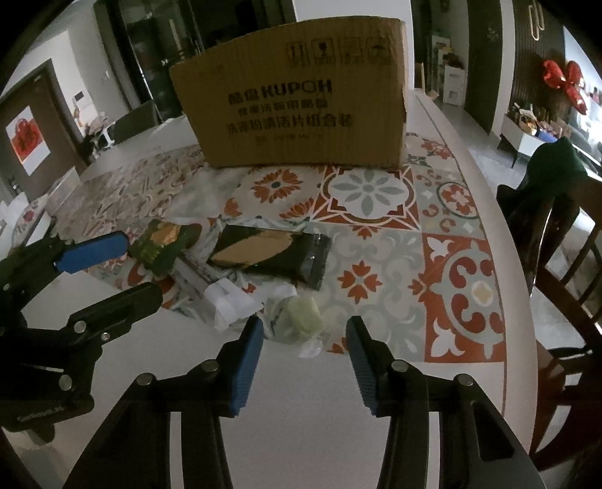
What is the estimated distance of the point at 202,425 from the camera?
4.8 centimetres

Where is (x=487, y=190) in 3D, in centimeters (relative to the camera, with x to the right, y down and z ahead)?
(18.8, -7.1, 17.7)

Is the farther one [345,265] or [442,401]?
[345,265]

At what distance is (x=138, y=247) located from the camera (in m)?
0.185

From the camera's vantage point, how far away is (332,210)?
0.189 metres

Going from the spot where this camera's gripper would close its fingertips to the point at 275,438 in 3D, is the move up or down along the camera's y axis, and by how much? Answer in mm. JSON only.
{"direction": "down", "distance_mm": 62}

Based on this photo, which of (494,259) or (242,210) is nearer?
(494,259)

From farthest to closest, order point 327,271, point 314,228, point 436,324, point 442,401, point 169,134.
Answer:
point 169,134 > point 314,228 > point 327,271 > point 436,324 > point 442,401

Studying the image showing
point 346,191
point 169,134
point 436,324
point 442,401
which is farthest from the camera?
point 169,134

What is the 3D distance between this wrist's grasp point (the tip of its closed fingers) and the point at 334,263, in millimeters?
48

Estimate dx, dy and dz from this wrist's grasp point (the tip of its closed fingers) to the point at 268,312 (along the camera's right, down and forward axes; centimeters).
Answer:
(-2.4, -0.2, 1.6)

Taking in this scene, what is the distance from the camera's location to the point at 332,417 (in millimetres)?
102

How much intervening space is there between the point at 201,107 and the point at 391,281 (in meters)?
0.245

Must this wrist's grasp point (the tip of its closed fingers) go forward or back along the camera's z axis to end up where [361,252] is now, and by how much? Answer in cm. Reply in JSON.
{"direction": "forward", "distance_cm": 3.1}

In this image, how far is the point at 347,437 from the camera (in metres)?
0.094

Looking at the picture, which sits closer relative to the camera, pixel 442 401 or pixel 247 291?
pixel 442 401

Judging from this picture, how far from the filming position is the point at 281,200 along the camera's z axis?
20.7 cm

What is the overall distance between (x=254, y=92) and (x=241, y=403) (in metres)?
0.228

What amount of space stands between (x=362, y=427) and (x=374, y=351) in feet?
0.176

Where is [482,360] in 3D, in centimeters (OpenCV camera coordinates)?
(10.8, 6.2, 10.0)

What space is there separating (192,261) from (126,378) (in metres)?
0.115

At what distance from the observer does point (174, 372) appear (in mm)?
127

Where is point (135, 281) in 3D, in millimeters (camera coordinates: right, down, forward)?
(-163, 22, 180)

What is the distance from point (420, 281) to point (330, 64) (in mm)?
176

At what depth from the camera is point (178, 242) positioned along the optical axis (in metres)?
0.173

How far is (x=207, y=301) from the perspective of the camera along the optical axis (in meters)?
0.140

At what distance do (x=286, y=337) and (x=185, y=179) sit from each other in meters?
0.260
